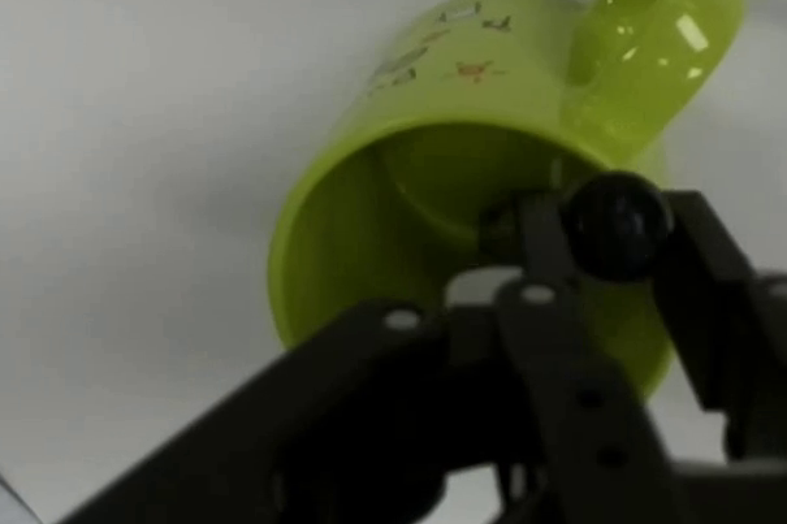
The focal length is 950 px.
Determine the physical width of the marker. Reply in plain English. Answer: Something like 17 mm.
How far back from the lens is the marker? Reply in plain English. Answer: Depth: 159 mm.
